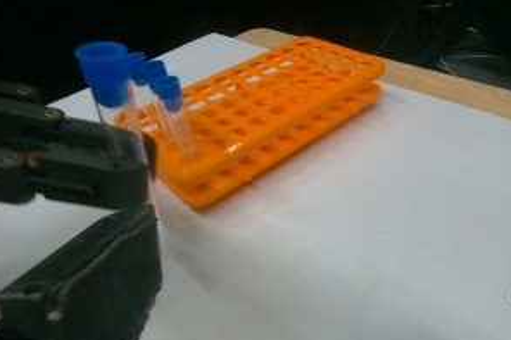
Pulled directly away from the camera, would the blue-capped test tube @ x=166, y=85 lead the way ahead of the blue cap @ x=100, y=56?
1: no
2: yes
2

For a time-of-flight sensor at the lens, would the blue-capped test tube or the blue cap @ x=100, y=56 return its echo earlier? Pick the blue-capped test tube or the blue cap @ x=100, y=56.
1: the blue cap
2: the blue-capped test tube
1

